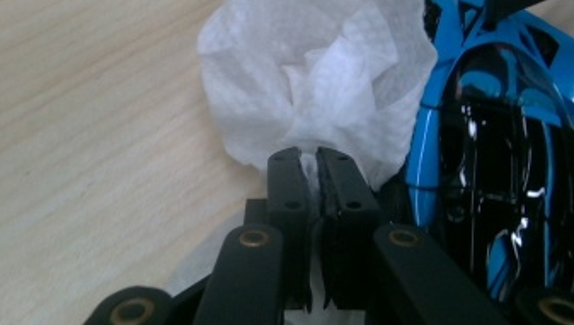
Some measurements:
### distance the crumpled white wipe seen at (321, 62) and the point at (402, 63)
Report lengths in centimeters. Roughly is fine.
2 cm.

### If you measured straight from the point at (45, 89) to the point at (150, 91) with a ruler, what would you get, in centimeters? Roughly is fine.
3 cm.

### Find the depth of the crumpled white wipe seen at (321, 62). Report lengths in centimeters. Roughly is fine.
10 cm.

### Depth-wise, the point at (341, 194) or the point at (150, 91): which comes first?
The point at (341, 194).

### How far does the camera sit from the point at (568, 39), in centimeters? Roughly is fine.
13 cm.

